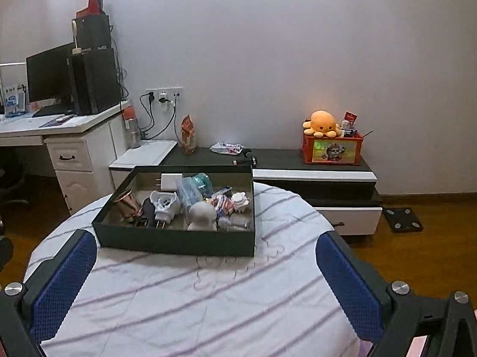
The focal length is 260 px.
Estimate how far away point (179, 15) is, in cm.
139.8
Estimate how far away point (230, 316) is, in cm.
29.8
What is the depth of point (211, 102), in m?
1.579
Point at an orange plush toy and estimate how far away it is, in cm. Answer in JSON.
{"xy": [321, 125], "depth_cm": 128.0}
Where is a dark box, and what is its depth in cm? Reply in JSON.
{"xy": [113, 232], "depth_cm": 41.9}
